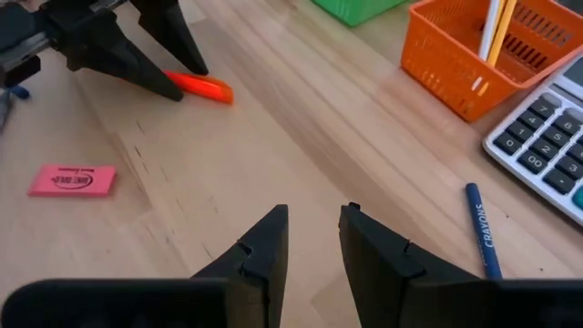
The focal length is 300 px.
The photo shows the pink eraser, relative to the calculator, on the left.
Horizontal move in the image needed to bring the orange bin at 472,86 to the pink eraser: left.
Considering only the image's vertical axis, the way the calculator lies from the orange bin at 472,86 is down.
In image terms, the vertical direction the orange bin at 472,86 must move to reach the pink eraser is down.
